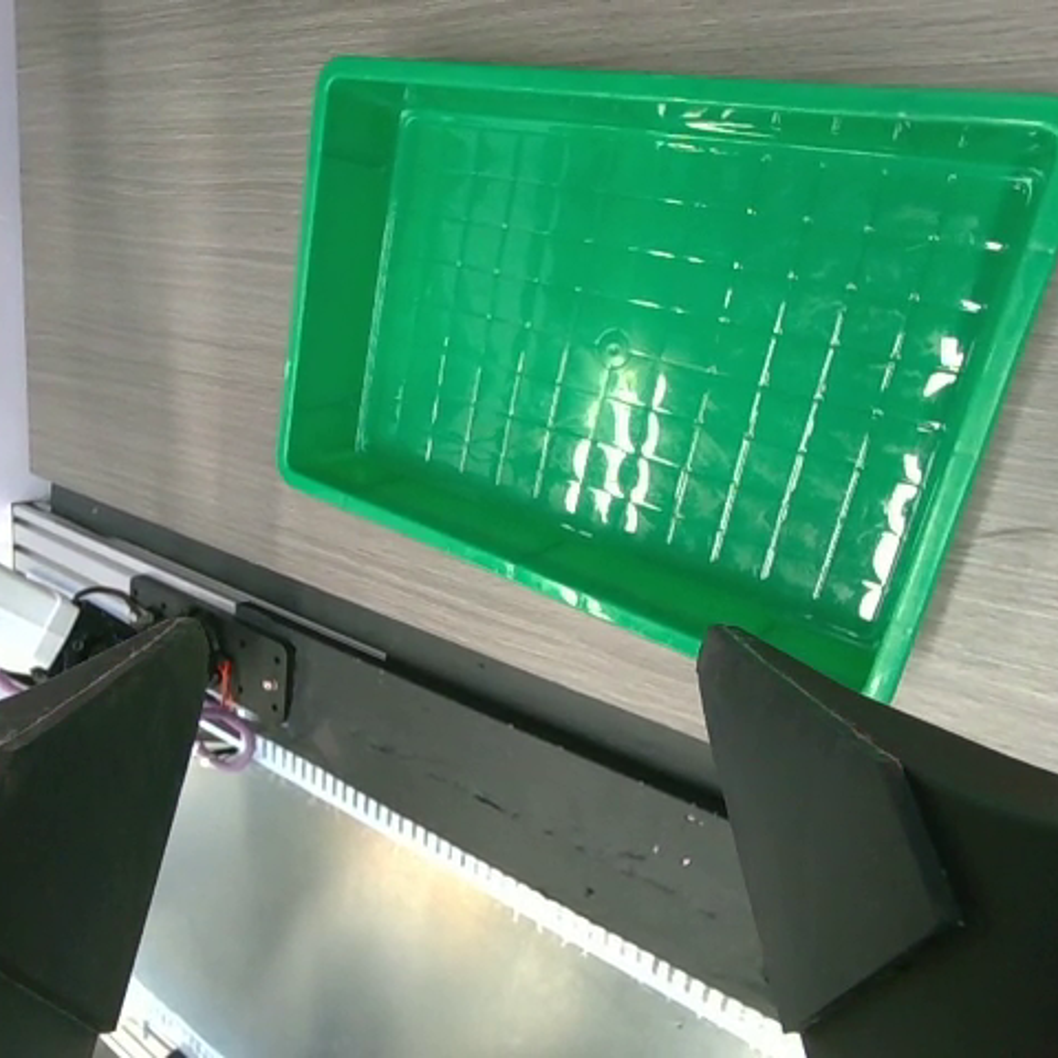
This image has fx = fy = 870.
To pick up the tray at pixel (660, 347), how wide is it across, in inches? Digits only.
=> 9.7
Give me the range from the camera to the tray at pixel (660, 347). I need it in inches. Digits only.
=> 17.7
